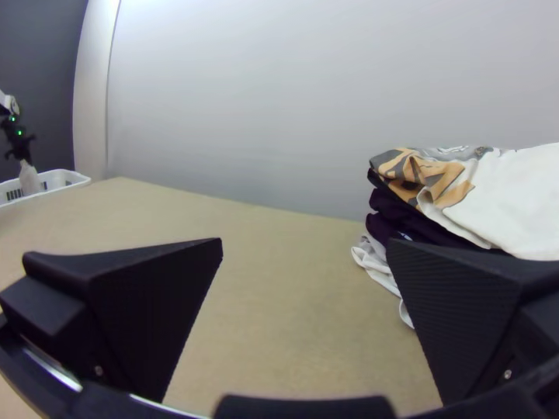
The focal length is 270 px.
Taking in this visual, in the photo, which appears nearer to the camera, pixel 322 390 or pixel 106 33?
pixel 322 390

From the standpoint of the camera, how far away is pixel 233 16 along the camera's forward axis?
2.189 ft

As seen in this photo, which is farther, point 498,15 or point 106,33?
point 106,33

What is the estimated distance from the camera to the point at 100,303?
48mm

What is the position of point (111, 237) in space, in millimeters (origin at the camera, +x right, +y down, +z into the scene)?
(-319, 61, 432)

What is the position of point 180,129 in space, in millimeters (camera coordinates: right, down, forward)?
(-351, -267, 858)

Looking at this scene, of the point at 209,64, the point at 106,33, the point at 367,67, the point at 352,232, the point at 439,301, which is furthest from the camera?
the point at 106,33

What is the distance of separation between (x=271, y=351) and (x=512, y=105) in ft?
2.355

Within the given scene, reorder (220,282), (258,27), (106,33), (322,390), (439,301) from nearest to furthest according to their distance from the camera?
(439,301) < (322,390) < (220,282) < (258,27) < (106,33)

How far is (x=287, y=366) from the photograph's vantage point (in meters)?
0.216

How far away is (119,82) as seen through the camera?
969 millimetres

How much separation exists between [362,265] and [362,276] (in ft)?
0.055

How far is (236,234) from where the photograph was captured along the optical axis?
0.488 metres

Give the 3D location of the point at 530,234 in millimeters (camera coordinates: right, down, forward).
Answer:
(206, 30, 148)

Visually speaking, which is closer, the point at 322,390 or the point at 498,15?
the point at 322,390

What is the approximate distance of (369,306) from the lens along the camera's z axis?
0.296 m

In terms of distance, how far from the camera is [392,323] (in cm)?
26.1

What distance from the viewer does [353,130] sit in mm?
626

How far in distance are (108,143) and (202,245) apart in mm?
1344

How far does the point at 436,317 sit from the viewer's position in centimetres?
6.7

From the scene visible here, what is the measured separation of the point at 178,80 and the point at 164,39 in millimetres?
213

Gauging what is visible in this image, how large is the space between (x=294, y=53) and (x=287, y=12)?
0.134 m

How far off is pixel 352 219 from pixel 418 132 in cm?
28.7
